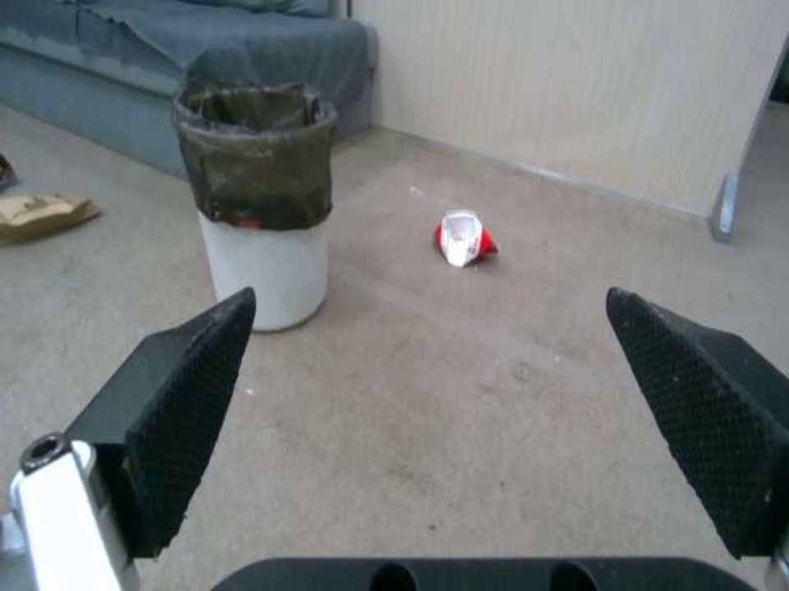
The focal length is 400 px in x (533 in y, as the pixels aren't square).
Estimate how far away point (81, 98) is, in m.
1.213
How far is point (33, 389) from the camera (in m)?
0.541
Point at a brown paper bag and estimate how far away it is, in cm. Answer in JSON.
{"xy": [41, 214], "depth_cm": 81.6}
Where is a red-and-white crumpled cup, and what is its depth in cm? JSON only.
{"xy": [462, 238], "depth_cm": 86.5}
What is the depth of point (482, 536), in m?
0.424
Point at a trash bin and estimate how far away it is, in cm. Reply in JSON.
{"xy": [259, 201], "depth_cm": 52.8}
